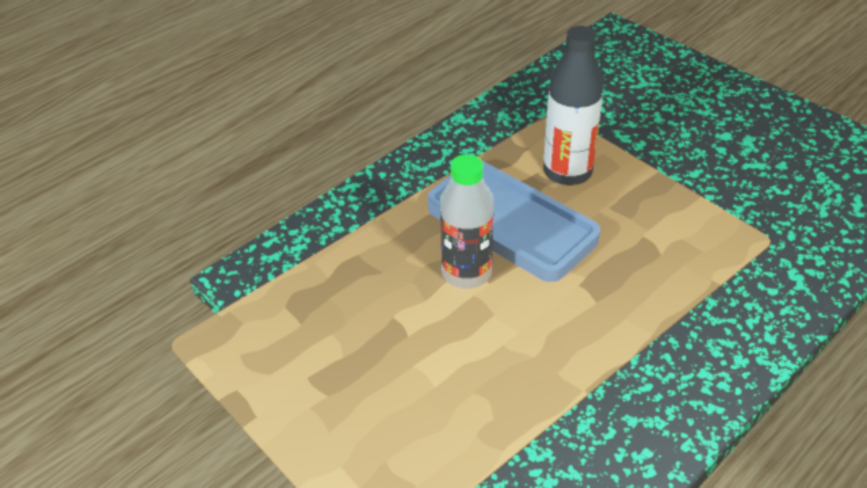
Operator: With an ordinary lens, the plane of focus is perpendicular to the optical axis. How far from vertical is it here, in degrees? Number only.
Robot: 44
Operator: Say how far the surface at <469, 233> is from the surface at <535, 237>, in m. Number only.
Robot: 0.12
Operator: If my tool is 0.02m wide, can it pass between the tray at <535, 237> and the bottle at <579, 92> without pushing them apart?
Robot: yep
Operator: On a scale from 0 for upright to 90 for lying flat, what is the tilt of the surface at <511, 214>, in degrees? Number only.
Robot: 90
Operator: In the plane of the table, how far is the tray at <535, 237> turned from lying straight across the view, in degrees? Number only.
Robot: 42
